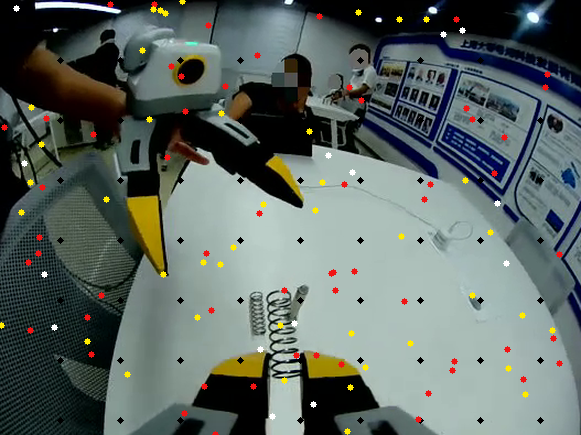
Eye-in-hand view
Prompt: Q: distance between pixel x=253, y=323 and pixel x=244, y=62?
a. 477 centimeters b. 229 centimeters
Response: a

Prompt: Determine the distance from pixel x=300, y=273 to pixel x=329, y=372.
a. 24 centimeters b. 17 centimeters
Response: a

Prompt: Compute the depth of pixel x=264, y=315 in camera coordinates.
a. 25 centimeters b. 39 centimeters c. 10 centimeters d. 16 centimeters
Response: a

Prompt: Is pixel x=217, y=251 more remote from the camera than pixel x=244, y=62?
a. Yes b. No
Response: b

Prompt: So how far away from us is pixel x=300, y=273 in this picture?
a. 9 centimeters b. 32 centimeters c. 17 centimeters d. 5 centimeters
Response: b

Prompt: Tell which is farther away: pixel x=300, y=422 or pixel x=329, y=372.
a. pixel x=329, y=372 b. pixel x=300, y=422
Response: b

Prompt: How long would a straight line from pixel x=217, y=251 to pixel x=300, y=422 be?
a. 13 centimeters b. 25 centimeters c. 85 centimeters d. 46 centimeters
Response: b

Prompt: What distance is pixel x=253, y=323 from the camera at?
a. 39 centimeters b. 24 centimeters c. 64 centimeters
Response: b

